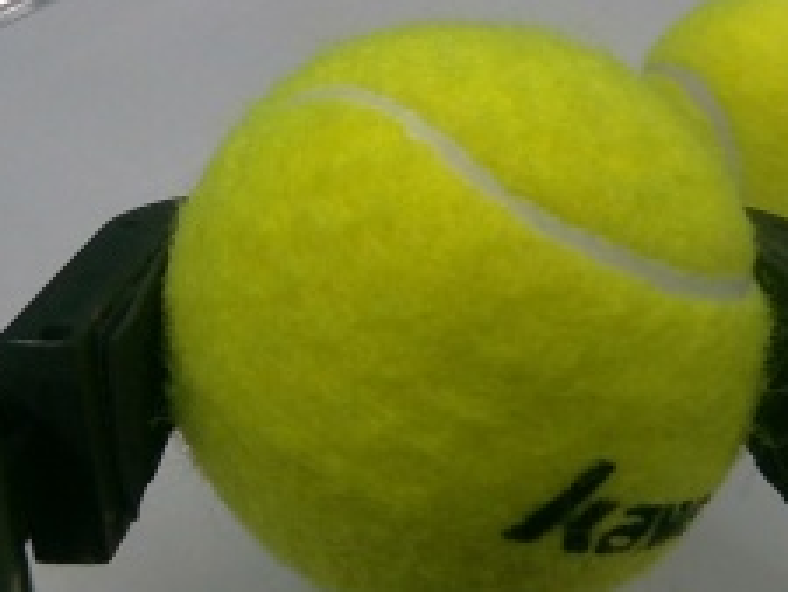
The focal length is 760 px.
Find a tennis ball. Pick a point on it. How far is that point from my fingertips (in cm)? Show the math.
Where the fingertips would meet: pixel (444, 275), depth ≈ 11.2 cm
Tennis ball: pixel (464, 306), depth ≈ 5.0 cm
Forward = object depth - fingertip depth = 5.0 - 11.2 = -6.2 cm
Right of the fingertips ≈ -0.4 cm
Down from the fingertips ≈ -0.2 cm
Distance = √(forward² + right² + down²) = √((-6.2)² + (-0.4)² + (-0.2)²) = 6.2 cm
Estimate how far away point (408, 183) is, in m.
0.05
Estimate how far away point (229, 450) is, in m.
0.06
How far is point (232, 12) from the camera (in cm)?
32.2
